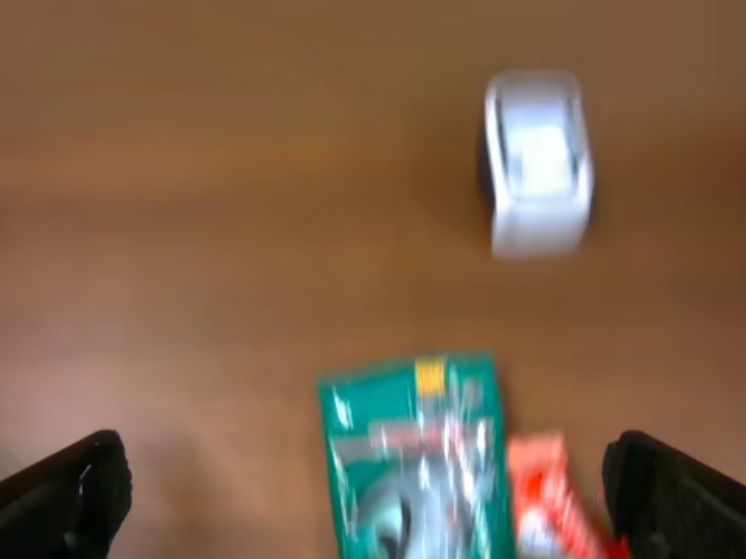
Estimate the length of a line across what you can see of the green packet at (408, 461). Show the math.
Actual size ≈ 13.1 cm
Edge pixels: (328, 468), (505, 453)
Size in pixels = √((505 - 328)² + (468 - 453)²) = 178 px
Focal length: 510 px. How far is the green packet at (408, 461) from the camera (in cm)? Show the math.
Distance = focal length × actual size / size in pixels = 510 × 13.1 / 178 = 37.5 cm
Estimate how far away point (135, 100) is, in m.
0.506
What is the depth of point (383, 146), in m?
0.567
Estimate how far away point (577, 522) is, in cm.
34.9
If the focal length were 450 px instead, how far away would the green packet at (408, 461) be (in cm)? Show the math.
Distance = focal length × actual size / size in pixels = 450 × 13.1 / 178 = 33.1 cm
